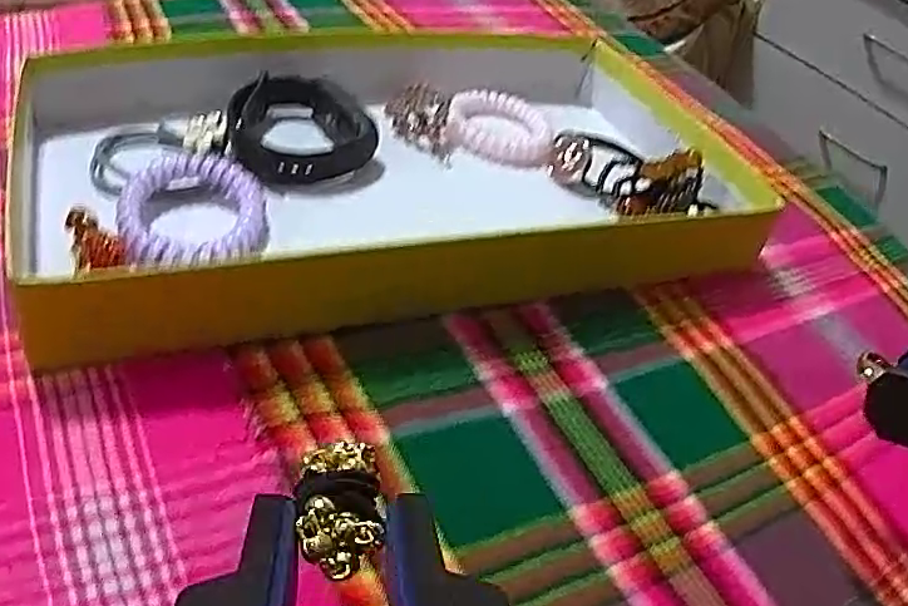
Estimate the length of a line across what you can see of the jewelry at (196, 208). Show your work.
Real size ≈ 5.1 cm
Edge pixels: (117, 217), (265, 201)
Size in pixels = √((265 − 117)² + (217 − 201)²) = 149 px
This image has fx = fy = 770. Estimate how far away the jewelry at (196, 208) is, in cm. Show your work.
Depth = focal length × real size / size in pixels = 770 × 5.1 / 149 = 26.4 cm
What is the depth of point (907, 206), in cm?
76.8
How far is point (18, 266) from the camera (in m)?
0.206
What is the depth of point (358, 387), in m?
0.222
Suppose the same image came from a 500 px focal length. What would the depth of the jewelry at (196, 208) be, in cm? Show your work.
Depth = focal length × real size / size in pixels = 500 × 5.1 / 149 = 17.1 cm
